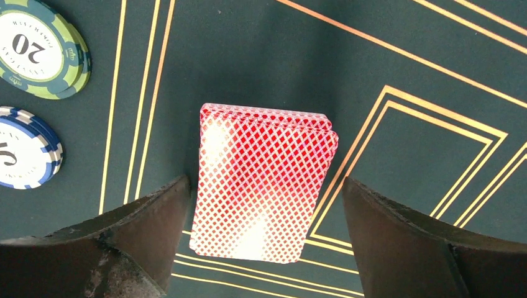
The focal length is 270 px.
[request] is the blue-white chip near (24,155) on the gripper's right side
Yes or no?
[reply] no
